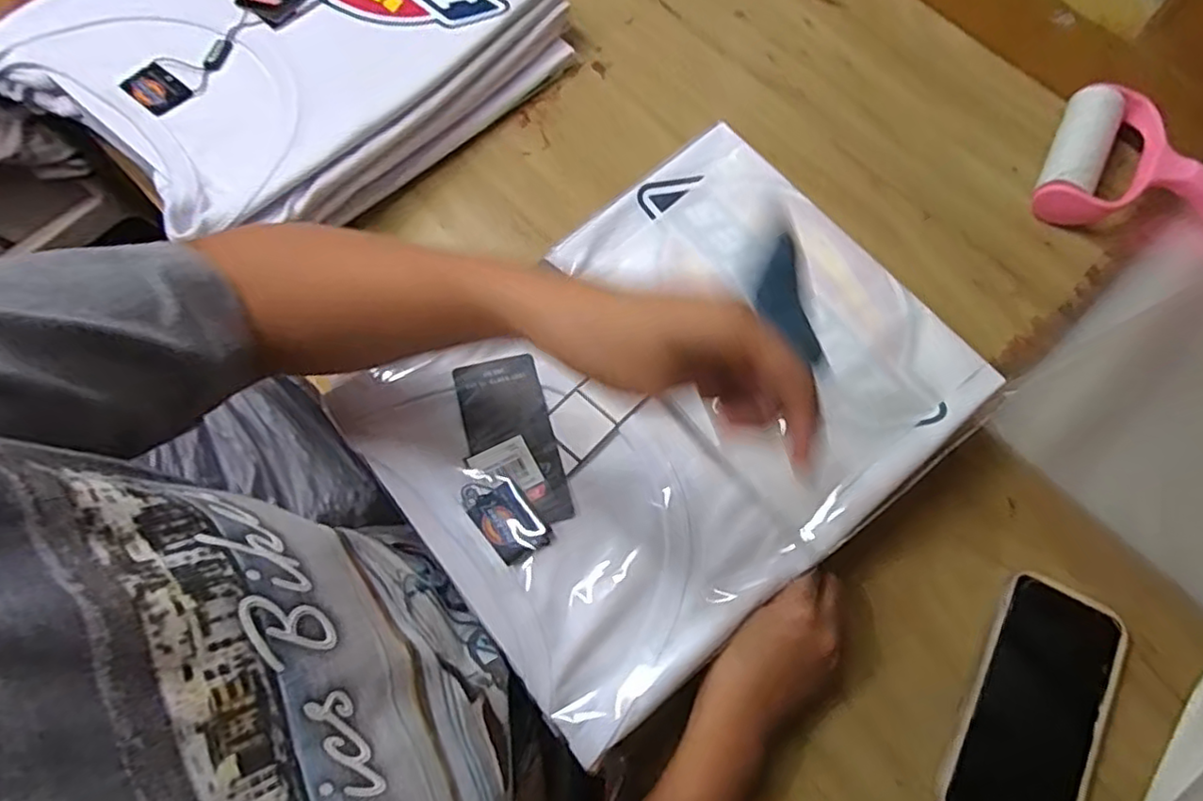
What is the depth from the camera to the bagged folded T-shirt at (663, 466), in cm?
39.6
